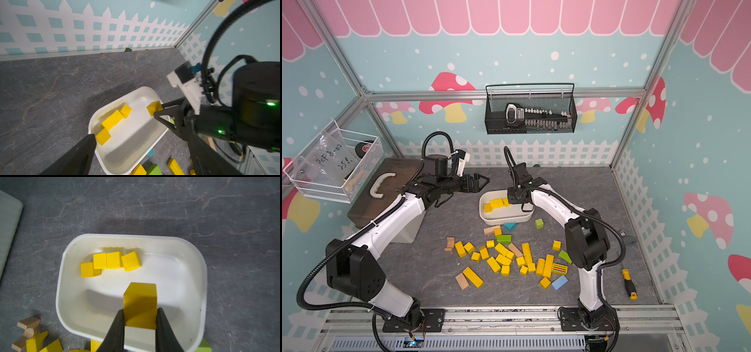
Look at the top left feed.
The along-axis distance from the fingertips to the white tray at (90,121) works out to 11.4 cm.
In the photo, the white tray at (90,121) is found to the left of the gripper.
